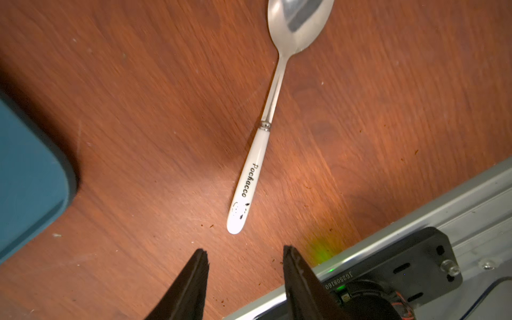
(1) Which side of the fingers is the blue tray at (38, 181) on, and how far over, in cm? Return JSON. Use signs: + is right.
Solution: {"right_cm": -16.3}
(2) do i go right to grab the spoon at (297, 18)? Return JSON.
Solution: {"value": true}
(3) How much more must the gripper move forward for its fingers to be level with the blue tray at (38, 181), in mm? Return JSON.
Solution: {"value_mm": 52}
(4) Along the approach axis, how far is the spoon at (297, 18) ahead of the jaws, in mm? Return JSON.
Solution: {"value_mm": 76}
